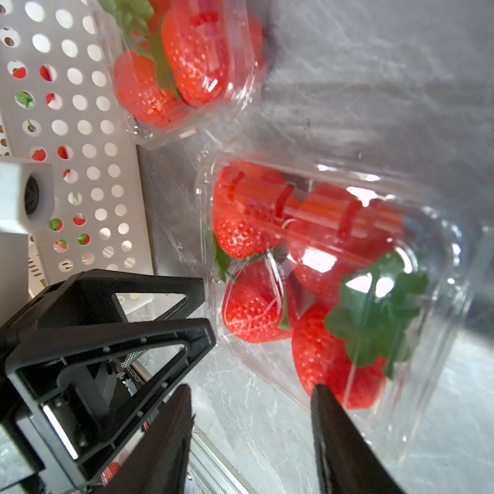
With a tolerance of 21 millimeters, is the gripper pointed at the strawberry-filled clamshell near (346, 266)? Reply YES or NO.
NO
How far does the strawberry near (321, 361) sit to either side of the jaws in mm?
right: 26 millimeters
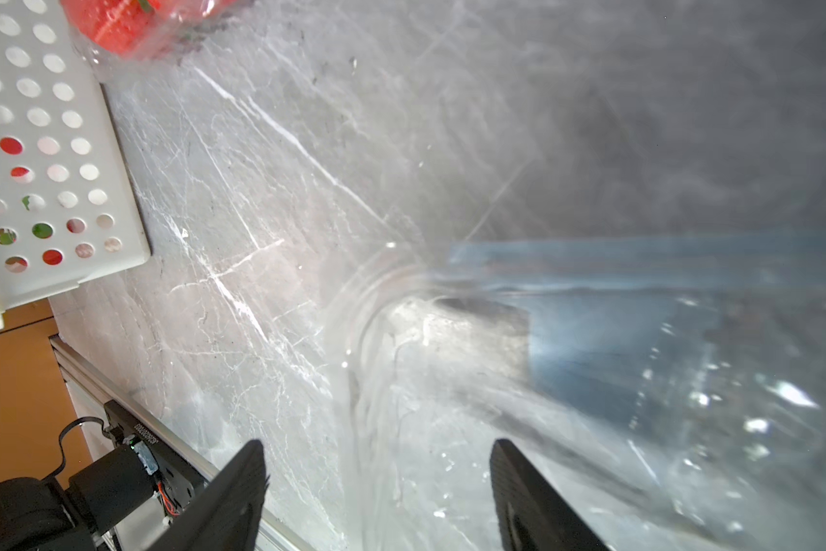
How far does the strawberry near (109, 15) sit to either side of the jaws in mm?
left: 107 millimeters
